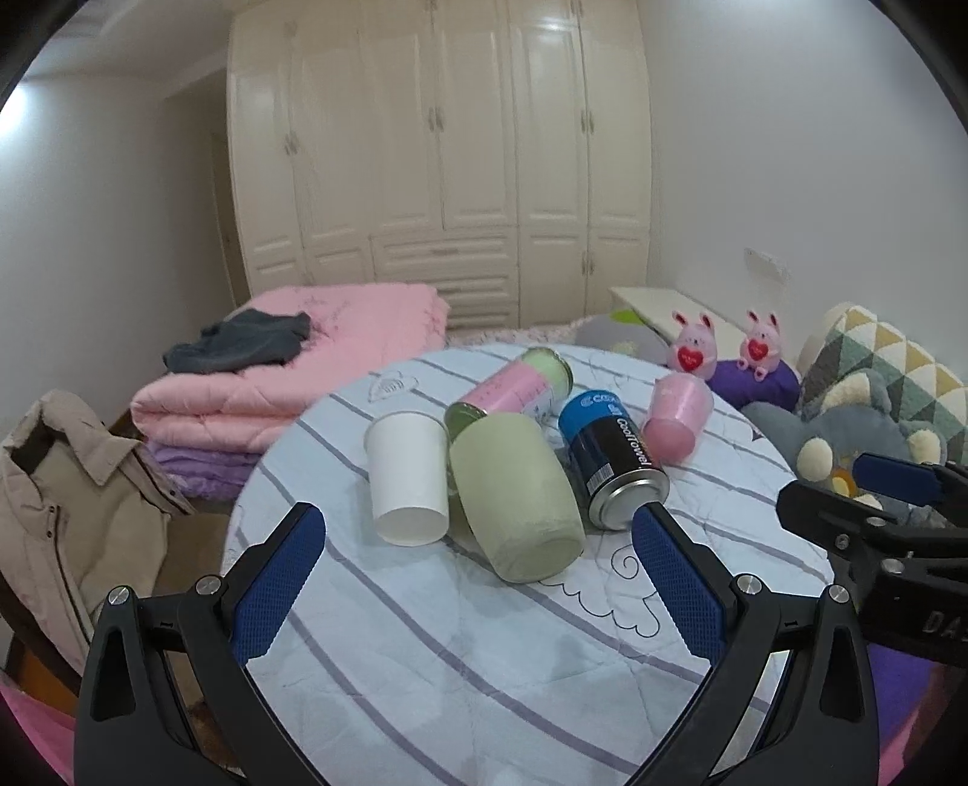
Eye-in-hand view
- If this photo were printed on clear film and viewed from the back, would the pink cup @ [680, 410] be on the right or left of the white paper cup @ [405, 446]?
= left
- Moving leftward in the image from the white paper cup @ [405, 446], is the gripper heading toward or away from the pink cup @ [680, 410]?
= away from
